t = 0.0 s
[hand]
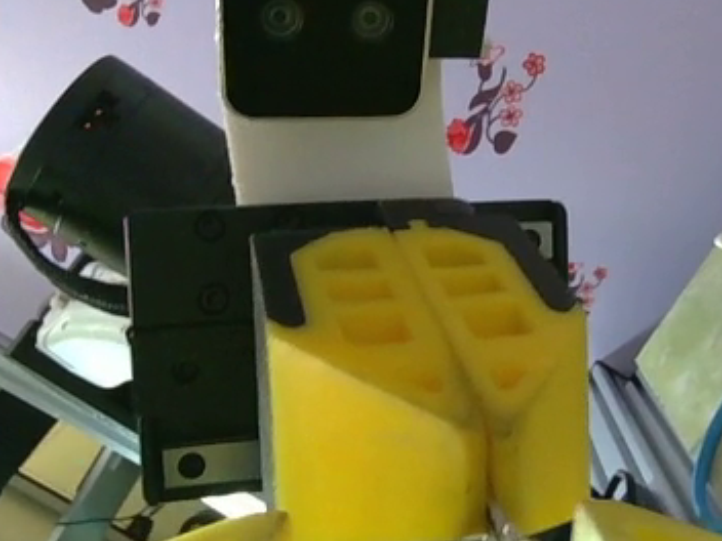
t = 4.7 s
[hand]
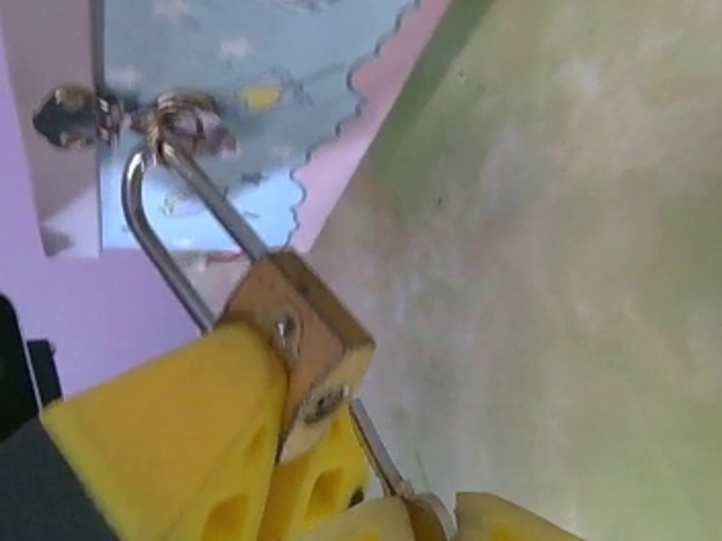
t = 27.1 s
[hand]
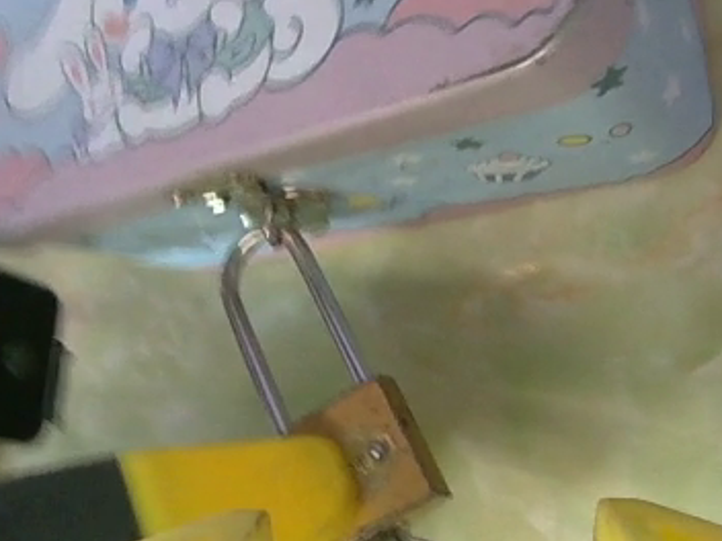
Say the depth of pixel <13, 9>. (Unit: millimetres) 202 mm
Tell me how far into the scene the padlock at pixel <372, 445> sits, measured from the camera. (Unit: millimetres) 149 mm
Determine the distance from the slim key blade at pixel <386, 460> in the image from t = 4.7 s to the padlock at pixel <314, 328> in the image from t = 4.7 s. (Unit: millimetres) 41 mm
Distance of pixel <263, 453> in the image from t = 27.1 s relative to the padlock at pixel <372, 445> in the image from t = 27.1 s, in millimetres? 20 mm
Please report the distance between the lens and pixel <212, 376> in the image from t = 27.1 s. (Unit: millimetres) 250 mm
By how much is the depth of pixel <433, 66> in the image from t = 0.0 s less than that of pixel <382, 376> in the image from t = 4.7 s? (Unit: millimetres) 85 mm
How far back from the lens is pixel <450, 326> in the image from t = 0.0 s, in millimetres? 119 mm
